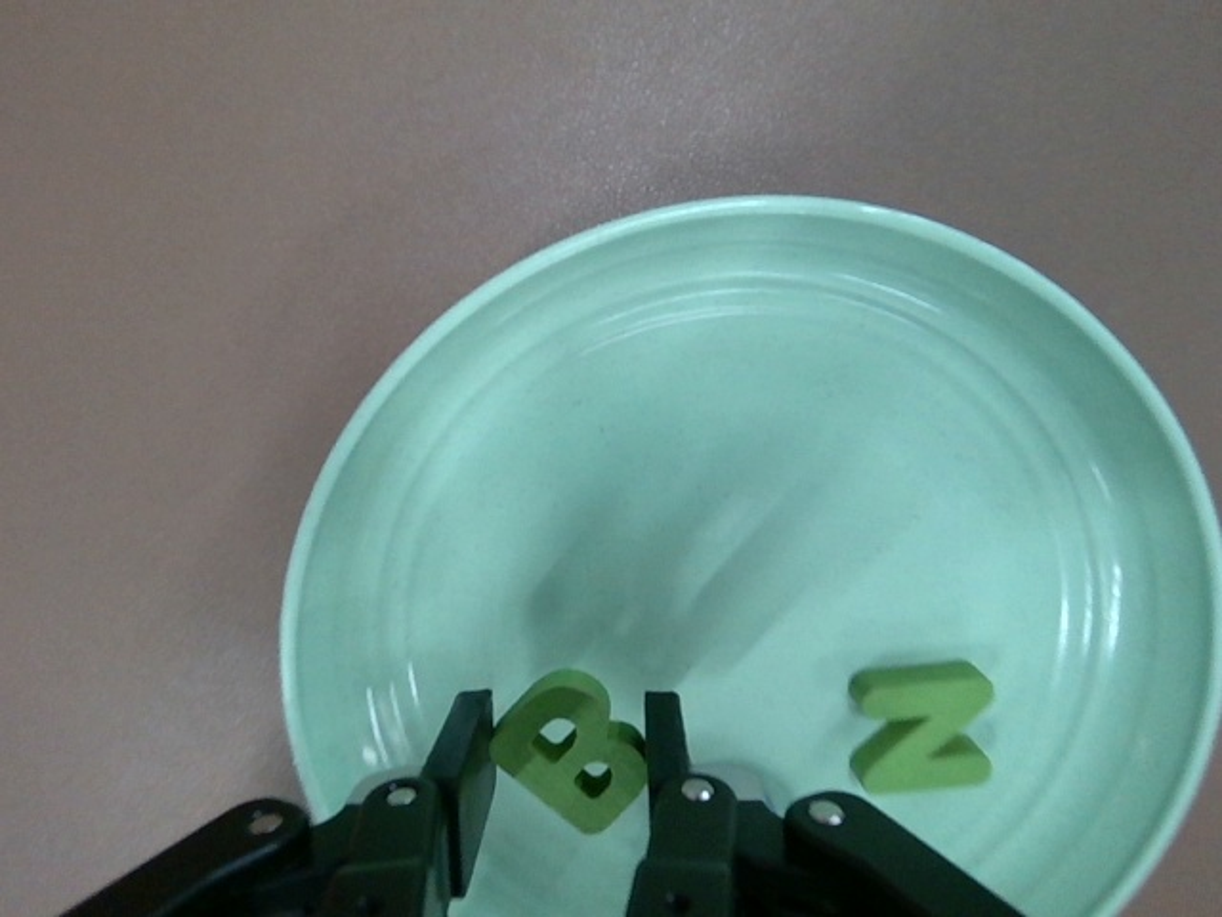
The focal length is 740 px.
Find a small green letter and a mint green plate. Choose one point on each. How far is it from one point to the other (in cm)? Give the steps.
Small green letter: pixel (587, 772), depth ~ 15.0 cm
Mint green plate: pixel (736, 453), depth ~ 16.8 cm
Offset across the image ~ 7.3 cm
Depth offset = 16.8 - 15.0 = 1.8 cm
Straight-line distance = sqrt(offset across the image**2 + depth offset**2) = sqrt(7.3**2 + 1.8**2) = 7.5 cm
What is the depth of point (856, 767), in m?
0.181
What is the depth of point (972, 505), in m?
0.170
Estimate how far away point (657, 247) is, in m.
0.144
